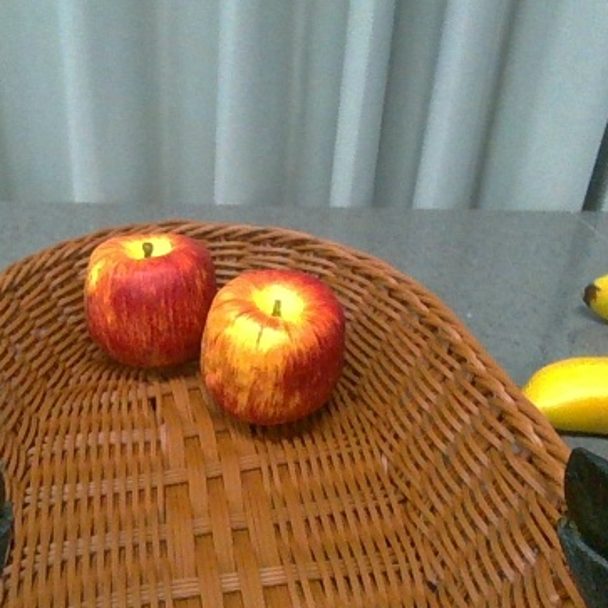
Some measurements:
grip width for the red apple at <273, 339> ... 0.064 meters
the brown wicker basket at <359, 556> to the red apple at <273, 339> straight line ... 0.094 meters
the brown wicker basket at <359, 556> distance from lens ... 0.260 meters
